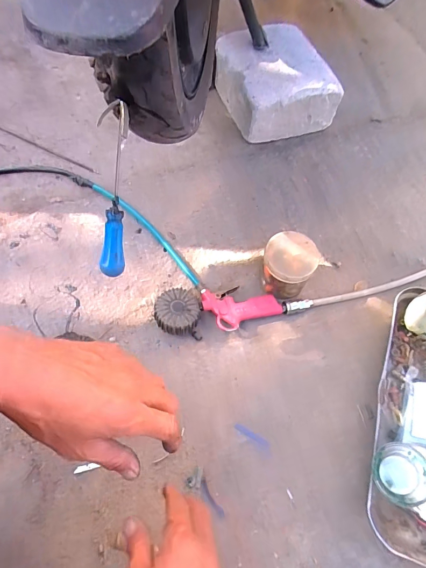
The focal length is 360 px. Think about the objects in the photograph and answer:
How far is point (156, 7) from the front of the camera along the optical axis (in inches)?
8.53

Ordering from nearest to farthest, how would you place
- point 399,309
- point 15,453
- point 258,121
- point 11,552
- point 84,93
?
1. point 11,552
2. point 15,453
3. point 399,309
4. point 258,121
5. point 84,93

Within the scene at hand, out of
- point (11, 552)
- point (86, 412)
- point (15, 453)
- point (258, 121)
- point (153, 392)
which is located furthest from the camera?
point (258, 121)

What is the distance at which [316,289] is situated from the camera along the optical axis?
610 millimetres

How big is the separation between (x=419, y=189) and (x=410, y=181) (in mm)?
24

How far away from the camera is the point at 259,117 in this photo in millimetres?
679

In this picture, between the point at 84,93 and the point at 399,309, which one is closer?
the point at 399,309

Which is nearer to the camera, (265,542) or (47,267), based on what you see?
(265,542)

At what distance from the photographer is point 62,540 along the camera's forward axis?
17.31 inches

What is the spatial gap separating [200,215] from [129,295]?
0.644ft

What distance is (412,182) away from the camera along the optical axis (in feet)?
2.396

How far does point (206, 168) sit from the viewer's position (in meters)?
0.714

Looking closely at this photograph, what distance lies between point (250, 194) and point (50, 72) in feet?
1.706

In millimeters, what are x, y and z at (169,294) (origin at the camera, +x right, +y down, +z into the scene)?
(-68, 16, 559)

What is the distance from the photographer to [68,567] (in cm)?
42.8

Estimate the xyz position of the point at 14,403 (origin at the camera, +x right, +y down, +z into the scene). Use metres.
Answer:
(-0.137, 0.082, 0.249)

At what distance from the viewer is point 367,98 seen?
32.11 inches

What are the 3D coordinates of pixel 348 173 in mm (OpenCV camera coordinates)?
(273, -222, 724)

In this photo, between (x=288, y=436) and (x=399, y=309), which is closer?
(x=288, y=436)

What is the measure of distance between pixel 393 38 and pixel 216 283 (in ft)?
2.844

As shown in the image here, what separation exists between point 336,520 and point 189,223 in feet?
1.619

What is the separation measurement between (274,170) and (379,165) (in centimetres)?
22.6

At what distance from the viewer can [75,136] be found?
720 mm
